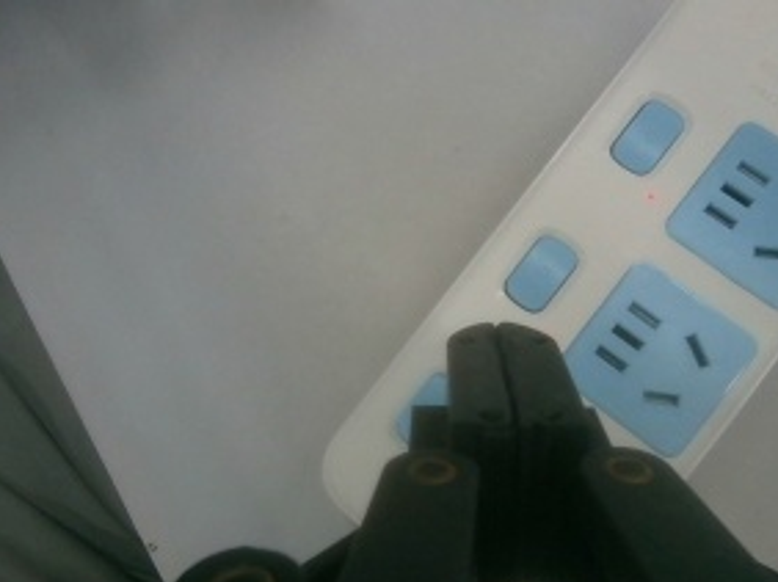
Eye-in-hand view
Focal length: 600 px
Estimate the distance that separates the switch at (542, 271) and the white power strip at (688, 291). ~3.4 centimeters
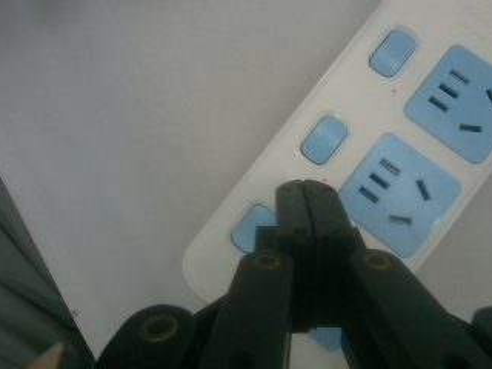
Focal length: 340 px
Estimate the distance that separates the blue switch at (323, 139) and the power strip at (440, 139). ~4.2 centimeters
